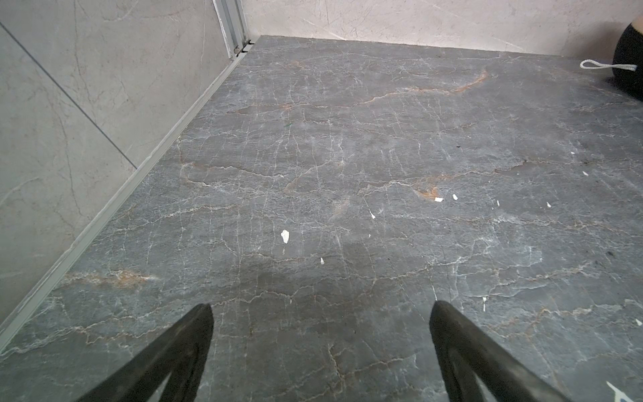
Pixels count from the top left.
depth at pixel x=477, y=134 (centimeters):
23.1
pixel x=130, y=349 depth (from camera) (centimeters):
13.5
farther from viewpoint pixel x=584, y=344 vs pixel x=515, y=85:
pixel x=515, y=85
